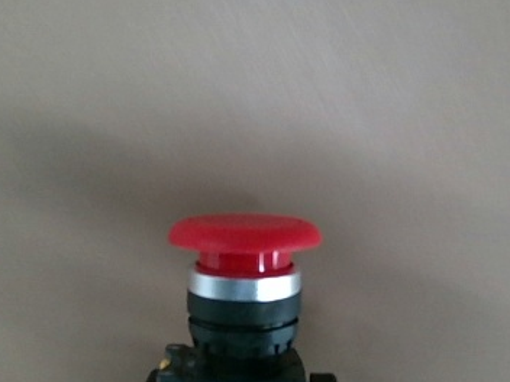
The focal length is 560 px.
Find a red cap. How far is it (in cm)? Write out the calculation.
Pixel: (249, 246)
Edge pixels: (178, 245), (315, 245)
Span in the image = 315 - 178 = 137 px
Actual span ≈ 3.6 cm
Depth = focal length · actual span / span in the image = 560 · 3.6 / 137 = 14.7 cm
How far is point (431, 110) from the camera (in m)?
0.20
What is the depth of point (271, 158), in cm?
20.4
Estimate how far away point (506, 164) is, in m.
0.20
